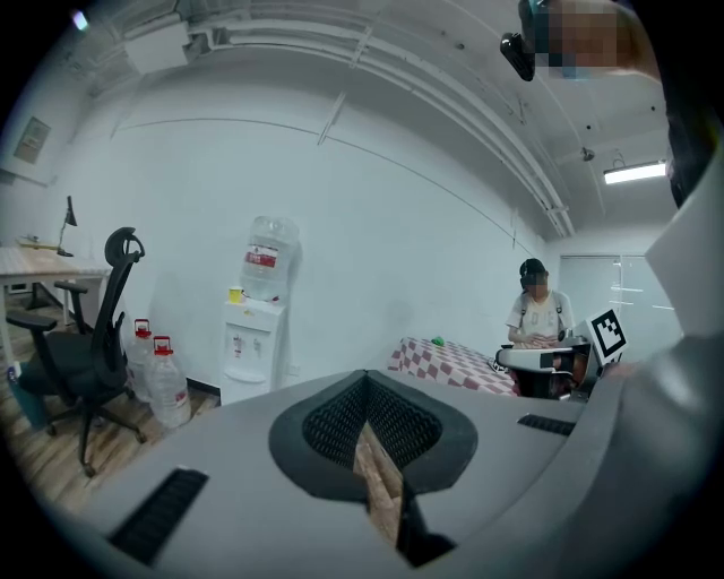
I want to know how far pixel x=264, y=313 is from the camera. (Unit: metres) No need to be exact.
0.8
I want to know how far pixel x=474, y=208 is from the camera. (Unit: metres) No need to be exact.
1.5
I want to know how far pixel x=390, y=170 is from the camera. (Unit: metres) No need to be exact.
1.2
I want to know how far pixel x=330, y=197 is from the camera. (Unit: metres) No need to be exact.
1.1
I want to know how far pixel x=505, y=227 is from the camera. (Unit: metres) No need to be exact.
1.7
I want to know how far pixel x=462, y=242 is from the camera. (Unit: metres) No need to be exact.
1.5
